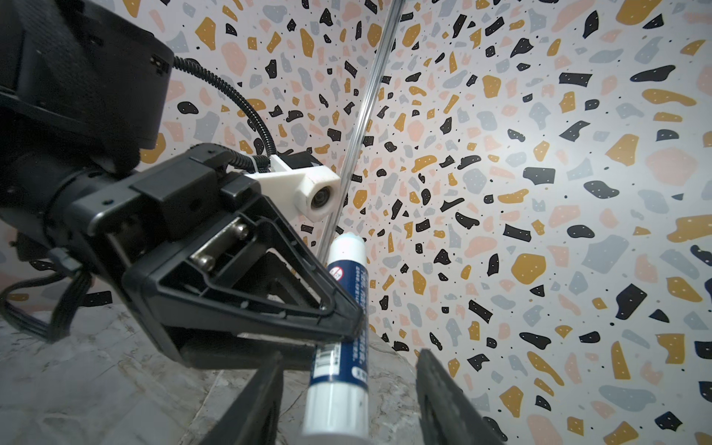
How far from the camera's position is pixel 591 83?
0.504 metres

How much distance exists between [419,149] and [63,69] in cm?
72.1

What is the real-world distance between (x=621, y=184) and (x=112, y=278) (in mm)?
696

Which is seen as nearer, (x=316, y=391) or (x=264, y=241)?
(x=316, y=391)

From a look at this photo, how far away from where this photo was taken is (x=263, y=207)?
0.434 feet

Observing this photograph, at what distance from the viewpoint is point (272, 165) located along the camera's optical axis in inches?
7.53

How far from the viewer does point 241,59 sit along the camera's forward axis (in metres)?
0.602

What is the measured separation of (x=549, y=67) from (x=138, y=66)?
73.8cm

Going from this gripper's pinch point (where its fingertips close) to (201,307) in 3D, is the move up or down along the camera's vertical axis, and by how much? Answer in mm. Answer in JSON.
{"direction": "up", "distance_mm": 21}

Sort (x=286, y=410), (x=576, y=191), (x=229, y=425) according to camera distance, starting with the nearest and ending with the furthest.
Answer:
1. (x=229, y=425)
2. (x=286, y=410)
3. (x=576, y=191)

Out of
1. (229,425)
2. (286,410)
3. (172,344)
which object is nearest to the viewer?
(229,425)

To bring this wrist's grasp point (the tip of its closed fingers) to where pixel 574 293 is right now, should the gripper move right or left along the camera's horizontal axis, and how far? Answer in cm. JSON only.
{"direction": "right", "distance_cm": 43.1}

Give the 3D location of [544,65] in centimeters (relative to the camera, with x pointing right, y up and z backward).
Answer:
(43.6, 32.7, -56.1)

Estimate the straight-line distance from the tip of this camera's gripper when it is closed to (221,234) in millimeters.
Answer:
74

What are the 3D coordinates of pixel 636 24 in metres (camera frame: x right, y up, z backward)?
(0.542, 0.347, -0.474)

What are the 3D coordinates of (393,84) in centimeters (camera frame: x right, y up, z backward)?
(14.2, 41.9, -82.6)

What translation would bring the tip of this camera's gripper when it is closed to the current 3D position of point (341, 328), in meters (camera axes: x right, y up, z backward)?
(-0.003, 0.008, -0.012)

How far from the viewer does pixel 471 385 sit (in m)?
0.574

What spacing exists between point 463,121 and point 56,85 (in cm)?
72.4

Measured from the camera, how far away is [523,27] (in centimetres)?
59.6

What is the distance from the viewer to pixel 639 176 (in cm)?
44.4

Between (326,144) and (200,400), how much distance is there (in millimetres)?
680

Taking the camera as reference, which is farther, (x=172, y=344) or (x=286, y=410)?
(x=286, y=410)

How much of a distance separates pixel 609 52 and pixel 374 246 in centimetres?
65.8

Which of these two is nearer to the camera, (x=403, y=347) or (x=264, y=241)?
(x=264, y=241)

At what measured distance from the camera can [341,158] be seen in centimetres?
88.1

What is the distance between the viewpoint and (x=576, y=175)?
501 millimetres
